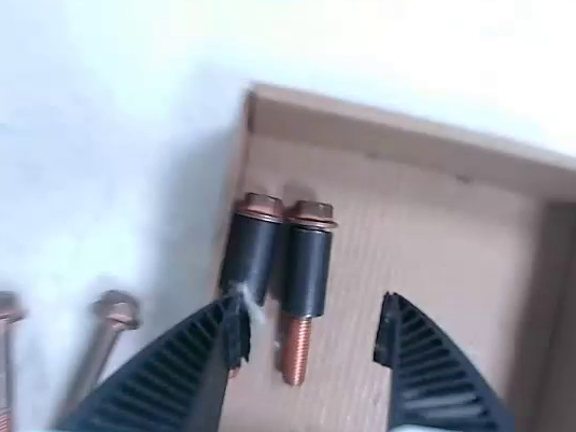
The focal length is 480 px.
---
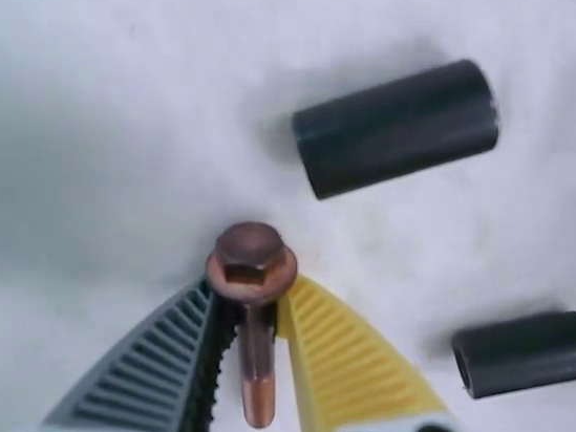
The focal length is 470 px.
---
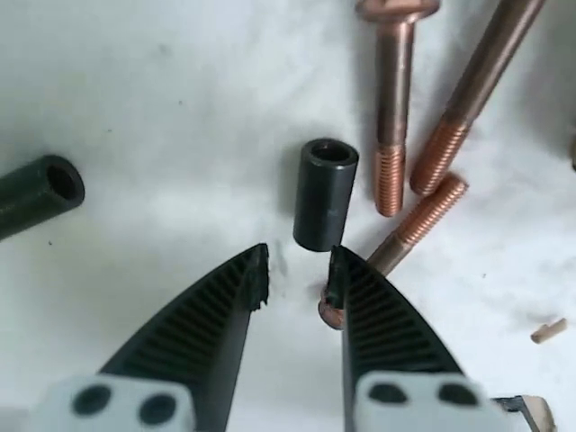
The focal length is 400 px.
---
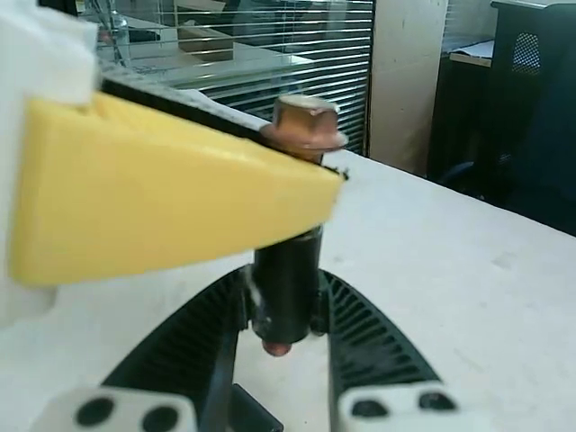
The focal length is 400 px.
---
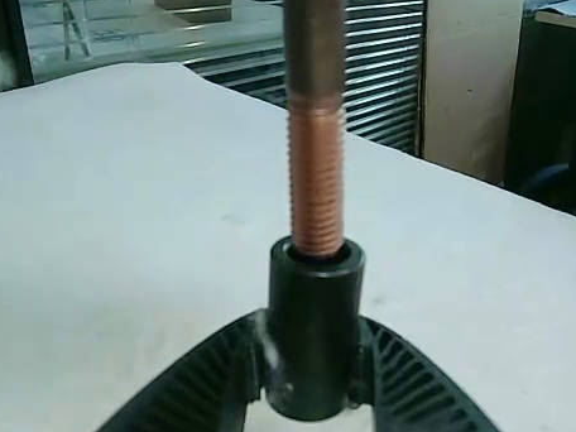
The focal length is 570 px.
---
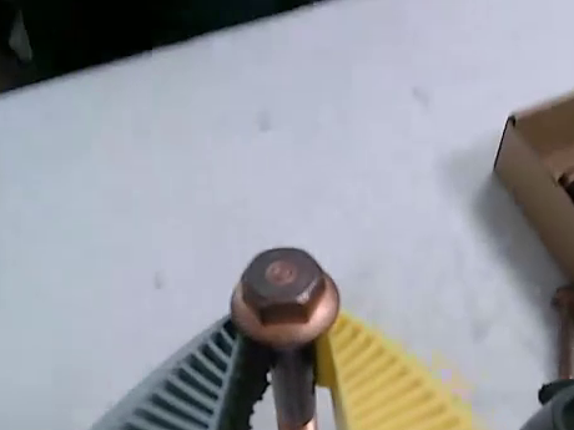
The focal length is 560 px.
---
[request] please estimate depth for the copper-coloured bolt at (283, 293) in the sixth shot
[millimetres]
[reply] 110 mm
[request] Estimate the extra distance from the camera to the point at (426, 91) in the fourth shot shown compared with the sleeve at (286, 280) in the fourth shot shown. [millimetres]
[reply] 1663 mm
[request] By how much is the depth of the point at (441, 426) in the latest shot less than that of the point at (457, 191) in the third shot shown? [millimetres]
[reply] 55 mm
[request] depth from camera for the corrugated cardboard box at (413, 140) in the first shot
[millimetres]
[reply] 163 mm
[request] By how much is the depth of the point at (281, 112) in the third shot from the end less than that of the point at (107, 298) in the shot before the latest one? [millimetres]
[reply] 235 mm
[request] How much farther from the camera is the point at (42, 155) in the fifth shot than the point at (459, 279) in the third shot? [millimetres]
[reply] 340 mm
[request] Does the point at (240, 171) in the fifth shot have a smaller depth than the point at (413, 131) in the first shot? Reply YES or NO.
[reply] NO
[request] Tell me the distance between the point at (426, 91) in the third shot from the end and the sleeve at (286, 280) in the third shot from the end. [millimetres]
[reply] 1846 mm
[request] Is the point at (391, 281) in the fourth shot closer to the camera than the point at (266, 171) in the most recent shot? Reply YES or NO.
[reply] YES
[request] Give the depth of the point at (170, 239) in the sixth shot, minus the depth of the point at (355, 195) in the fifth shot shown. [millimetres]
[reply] -89 mm
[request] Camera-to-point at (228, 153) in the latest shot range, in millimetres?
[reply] 408 mm
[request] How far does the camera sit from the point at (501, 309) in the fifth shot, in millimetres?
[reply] 332 mm
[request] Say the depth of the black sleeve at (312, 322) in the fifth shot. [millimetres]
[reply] 118 mm
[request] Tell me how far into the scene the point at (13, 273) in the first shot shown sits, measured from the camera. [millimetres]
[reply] 196 mm
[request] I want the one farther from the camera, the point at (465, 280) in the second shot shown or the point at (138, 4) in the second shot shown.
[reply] the point at (465, 280) in the second shot shown
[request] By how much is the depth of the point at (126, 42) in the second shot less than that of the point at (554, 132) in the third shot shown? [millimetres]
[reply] 48 mm
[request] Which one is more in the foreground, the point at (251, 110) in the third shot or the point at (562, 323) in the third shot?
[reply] the point at (251, 110) in the third shot
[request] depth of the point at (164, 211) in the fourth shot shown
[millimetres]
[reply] 68 mm
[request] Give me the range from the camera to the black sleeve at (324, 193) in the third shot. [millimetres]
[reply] 134 mm
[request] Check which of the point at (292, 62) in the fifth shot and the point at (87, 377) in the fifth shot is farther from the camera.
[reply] the point at (87, 377) in the fifth shot
